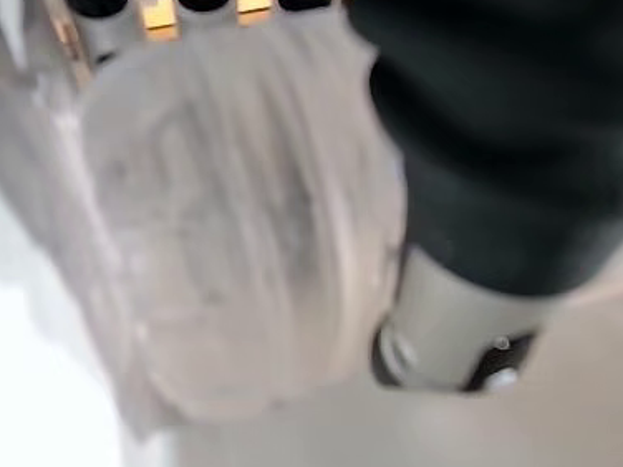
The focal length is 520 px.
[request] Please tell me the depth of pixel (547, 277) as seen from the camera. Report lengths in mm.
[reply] 77
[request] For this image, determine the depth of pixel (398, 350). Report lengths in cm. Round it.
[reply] 11
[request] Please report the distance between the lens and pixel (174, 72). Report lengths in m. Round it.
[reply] 0.13
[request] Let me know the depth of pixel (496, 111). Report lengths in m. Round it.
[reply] 0.06
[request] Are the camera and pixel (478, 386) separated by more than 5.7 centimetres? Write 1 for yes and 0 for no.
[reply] 1
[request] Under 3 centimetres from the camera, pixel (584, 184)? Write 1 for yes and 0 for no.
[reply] 0
